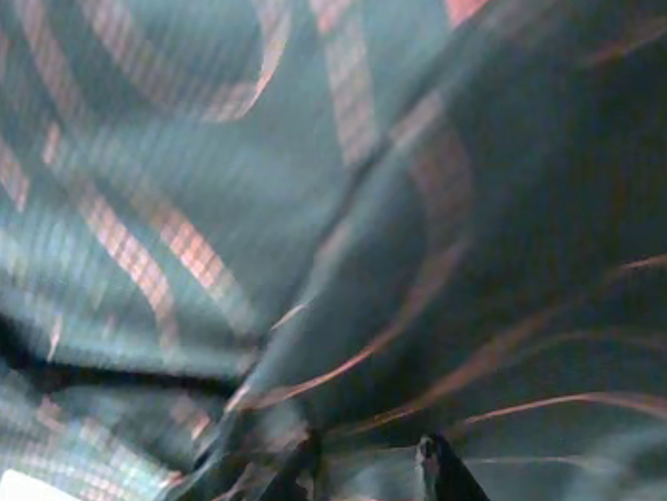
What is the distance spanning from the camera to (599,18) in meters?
0.082

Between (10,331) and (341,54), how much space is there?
0.101m

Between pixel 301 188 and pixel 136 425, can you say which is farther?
pixel 136 425

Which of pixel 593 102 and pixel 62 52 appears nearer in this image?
pixel 593 102

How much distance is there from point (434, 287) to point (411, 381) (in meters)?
0.021

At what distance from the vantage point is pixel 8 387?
0.503 feet

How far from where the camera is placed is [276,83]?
0.101m

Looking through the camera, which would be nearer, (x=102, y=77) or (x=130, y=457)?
(x=102, y=77)

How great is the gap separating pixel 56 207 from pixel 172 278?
28 millimetres

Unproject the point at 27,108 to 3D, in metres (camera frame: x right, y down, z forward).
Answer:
(-0.057, -0.027, 0.119)

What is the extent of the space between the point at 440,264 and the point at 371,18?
0.040 m

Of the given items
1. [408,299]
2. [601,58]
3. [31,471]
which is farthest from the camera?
[31,471]

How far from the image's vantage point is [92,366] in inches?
5.54

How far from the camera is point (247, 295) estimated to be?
0.390 feet

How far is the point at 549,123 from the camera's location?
9.0cm

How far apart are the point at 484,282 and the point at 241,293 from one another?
0.046 metres

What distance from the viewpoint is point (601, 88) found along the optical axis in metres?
0.086

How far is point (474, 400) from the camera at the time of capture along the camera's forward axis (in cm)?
11.7

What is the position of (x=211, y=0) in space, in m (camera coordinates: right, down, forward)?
(-0.019, -0.039, 0.098)

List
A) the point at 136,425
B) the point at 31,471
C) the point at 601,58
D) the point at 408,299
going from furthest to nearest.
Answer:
the point at 31,471
the point at 136,425
the point at 408,299
the point at 601,58

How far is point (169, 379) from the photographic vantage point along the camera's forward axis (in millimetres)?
137

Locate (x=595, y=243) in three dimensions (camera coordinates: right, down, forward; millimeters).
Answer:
(43, -1, 98)

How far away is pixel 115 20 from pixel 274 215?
41 millimetres
